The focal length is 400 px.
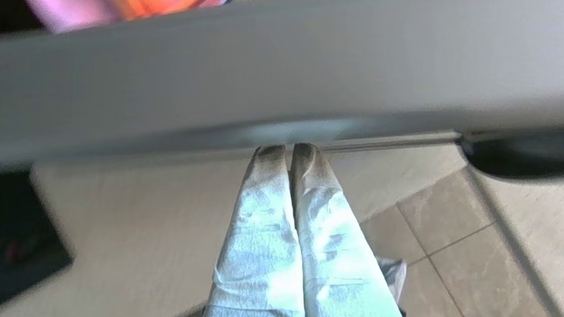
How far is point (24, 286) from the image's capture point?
39.1 cm

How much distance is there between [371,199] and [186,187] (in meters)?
0.17

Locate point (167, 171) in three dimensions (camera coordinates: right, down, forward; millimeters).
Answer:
(-113, 12, 380)

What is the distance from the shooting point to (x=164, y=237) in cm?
38.2

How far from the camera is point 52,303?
1.286 ft

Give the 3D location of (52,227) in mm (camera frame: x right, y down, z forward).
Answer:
(-238, 71, 386)

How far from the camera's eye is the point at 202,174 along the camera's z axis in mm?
378

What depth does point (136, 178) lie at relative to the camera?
15.02 inches

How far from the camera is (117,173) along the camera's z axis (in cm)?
38.0

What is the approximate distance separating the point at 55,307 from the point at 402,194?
0.37 metres

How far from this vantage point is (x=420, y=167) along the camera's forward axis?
1.200 ft

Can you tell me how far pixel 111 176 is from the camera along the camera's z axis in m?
0.38

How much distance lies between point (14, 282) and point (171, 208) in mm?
196

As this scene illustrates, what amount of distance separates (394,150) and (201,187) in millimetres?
183

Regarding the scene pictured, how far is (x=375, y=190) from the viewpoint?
0.37 m

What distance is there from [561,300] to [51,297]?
49.2 cm

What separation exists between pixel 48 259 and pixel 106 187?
0.334 feet

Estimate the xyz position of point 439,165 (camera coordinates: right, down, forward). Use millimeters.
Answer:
(139, 6, 364)
